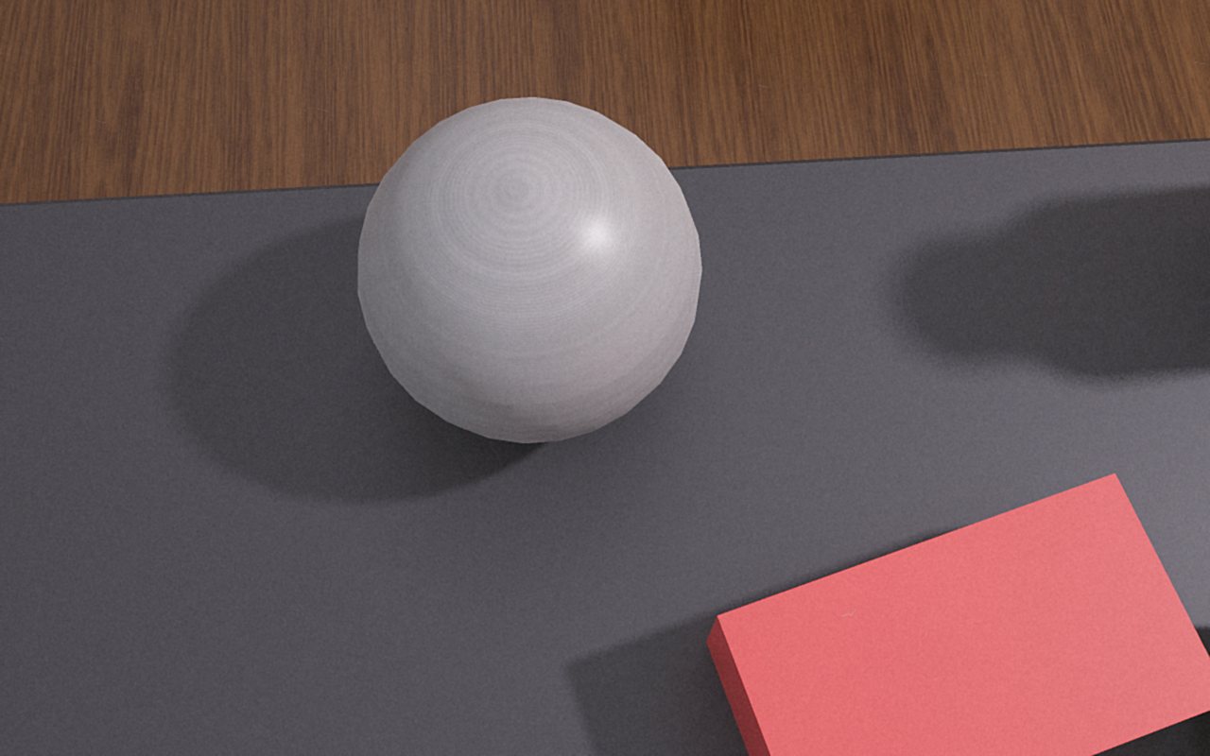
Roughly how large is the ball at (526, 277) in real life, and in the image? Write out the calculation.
Physical span: about 6.3 cm
Endpoints: (504, 439), (552, 100)
Apparent span = sqrt((552 - 504)^2 + (439 - 100)^2) = 342 px
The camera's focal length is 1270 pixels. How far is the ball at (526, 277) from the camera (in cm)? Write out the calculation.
Depth = focal length * physical span / apparent span = 1270 * 6.3 / 342 = 23.4 cm
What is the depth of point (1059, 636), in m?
0.227
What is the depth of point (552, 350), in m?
0.220
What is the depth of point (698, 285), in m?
0.242
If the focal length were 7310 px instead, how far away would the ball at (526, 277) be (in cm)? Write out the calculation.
Depth = focal length * physical span / apparent span = 7310 * 6.3 / 342 = 134.7 cm
